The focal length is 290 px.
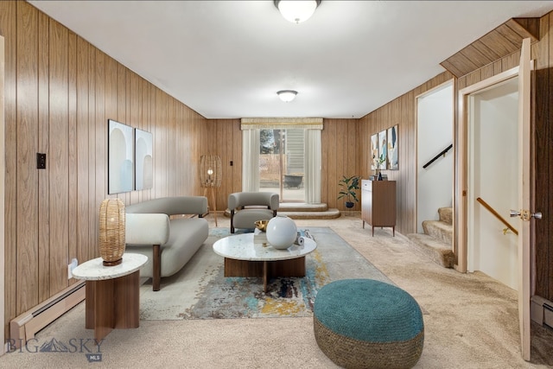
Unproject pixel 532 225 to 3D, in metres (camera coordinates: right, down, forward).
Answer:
(1.69, 0.27, 1.89)

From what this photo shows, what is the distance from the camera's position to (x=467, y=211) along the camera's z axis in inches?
132

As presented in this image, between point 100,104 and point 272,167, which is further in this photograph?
point 272,167

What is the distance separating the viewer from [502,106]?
129 inches

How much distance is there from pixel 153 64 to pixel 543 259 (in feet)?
14.3

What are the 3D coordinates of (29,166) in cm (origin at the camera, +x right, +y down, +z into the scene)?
(-184, -14, 213)

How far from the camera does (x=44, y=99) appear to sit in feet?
7.42

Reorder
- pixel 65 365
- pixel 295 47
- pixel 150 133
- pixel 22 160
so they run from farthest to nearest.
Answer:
pixel 150 133 → pixel 295 47 → pixel 22 160 → pixel 65 365

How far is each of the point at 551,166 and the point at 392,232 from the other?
3.15 meters

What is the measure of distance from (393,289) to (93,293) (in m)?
2.09

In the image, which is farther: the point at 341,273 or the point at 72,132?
the point at 341,273

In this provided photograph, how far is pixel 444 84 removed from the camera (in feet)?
12.2

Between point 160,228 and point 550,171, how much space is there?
3.38 metres

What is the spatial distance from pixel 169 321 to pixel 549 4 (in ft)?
12.5

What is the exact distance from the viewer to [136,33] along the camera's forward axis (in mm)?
2639

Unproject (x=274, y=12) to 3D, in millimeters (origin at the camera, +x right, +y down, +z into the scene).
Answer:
(-17, -1391, 2309)

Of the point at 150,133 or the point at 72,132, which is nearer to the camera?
the point at 72,132

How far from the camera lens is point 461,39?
277cm

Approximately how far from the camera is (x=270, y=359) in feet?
5.84

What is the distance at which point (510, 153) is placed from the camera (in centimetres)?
328

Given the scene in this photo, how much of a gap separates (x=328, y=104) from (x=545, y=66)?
12.2ft

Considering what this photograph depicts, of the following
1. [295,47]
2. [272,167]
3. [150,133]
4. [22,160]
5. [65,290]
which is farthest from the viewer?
[272,167]

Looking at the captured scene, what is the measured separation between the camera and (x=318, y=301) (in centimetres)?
192
